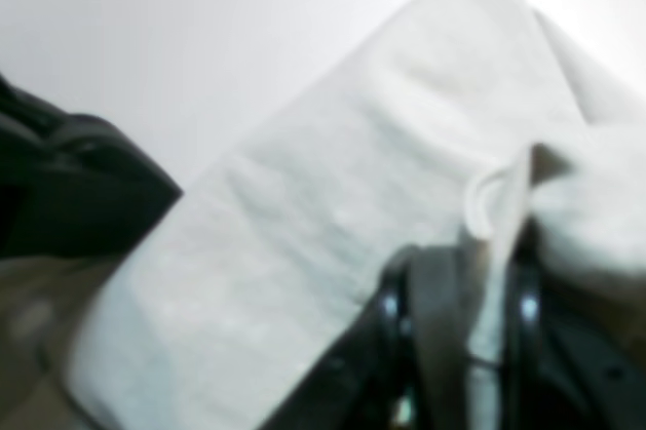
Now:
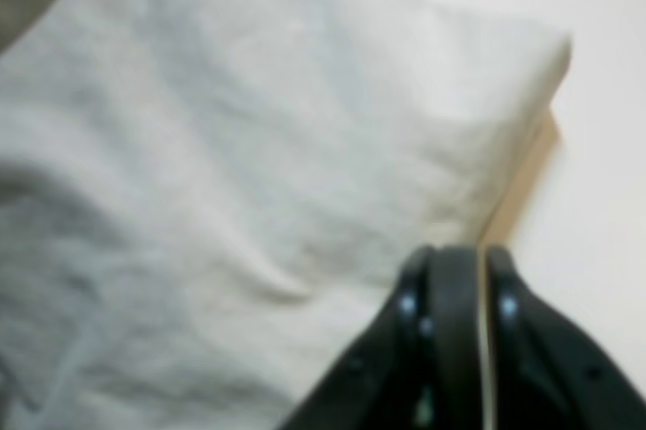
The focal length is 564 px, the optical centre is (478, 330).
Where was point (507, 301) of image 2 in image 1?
on the gripper
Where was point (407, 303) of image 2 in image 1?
on the gripper
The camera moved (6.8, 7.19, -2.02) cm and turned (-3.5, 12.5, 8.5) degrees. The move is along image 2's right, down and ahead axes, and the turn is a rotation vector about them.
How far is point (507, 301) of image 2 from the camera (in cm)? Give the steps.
Same point in image 1: it moves with the camera, so can't triangulate
Depth by eye ≈ 10.0 cm
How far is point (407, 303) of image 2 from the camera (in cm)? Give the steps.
Same point in image 1: it moves with the camera, so can't triangulate
Depth by eye ≈ 9.9 cm
